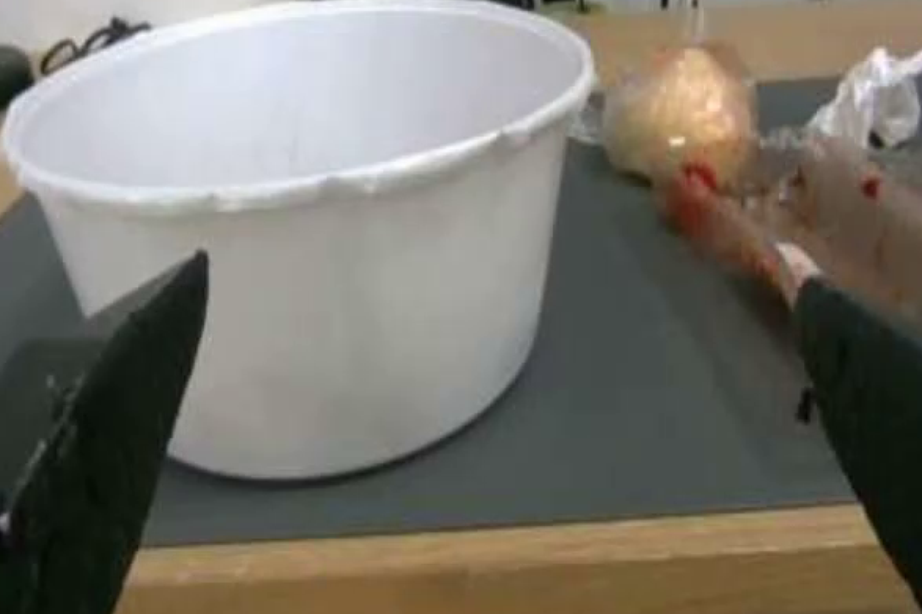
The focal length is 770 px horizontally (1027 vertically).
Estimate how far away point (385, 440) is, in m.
0.282
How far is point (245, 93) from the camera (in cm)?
41.9
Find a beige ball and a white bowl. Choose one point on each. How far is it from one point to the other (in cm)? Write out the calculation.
Beige ball: pixel (688, 113), depth ~ 44.5 cm
White bowl: pixel (264, 101), depth ~ 42.3 cm
Difference in the image plane ~ 24.2 cm
Depth difference = 44.5 - 42.3 = 2.2 cm
Total distance = sqrt(difference in the image plane**2 + depth difference**2) = sqrt(24.2**2 + 2.2**2) = 24.3 cm
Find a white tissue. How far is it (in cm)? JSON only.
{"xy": [877, 101], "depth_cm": 48.2}
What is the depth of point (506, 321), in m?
0.293
